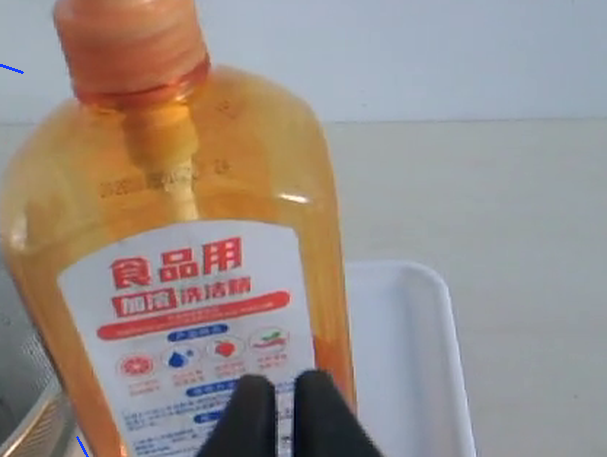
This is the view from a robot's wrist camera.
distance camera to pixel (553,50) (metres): 0.559
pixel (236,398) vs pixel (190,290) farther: pixel (190,290)
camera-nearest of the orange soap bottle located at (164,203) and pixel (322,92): orange soap bottle located at (164,203)
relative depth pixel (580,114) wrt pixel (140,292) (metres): 0.406
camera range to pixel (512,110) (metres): 0.595
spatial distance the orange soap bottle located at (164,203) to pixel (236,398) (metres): 0.077
